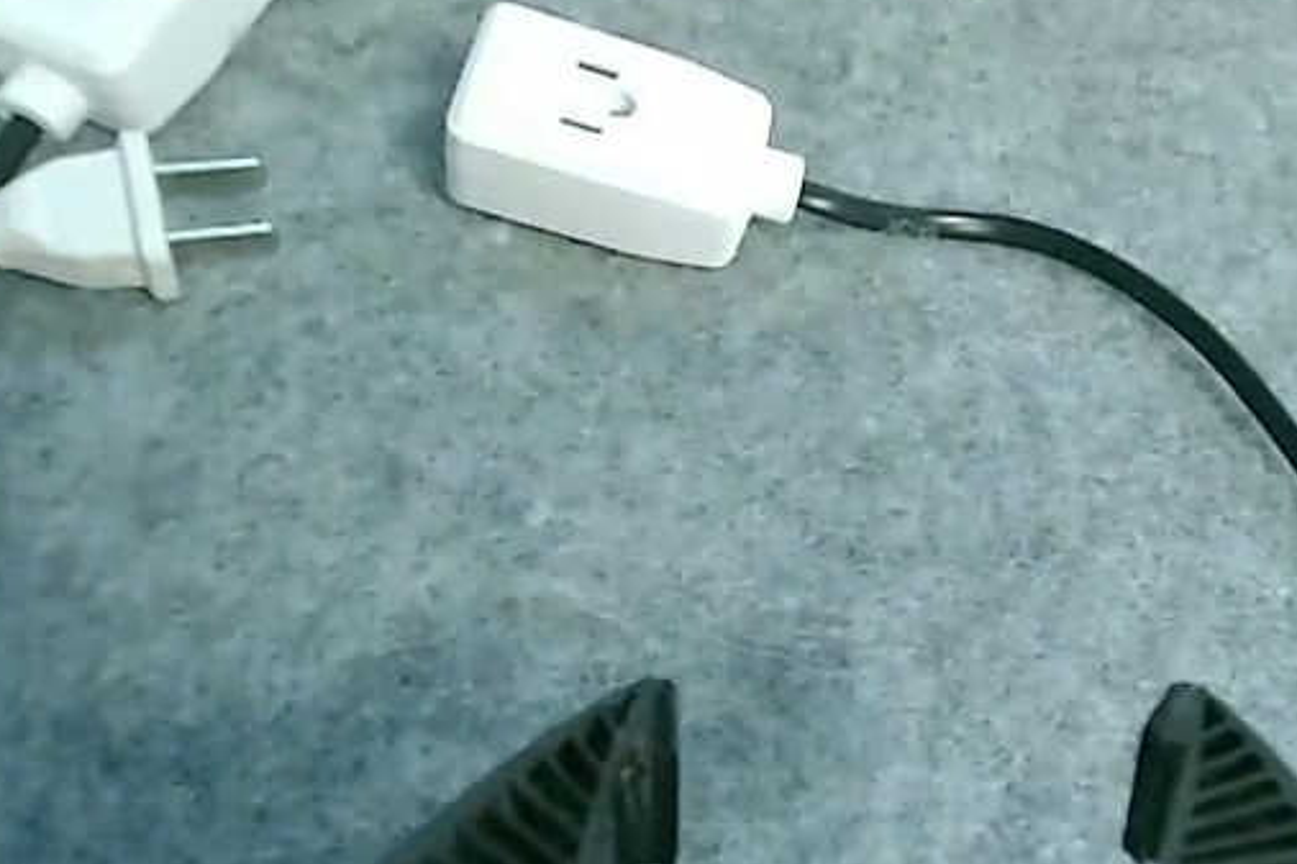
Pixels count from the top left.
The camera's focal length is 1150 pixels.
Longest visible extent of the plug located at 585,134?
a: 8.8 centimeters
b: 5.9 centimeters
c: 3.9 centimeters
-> b
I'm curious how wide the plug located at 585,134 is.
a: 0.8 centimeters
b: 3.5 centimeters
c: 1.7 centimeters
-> b
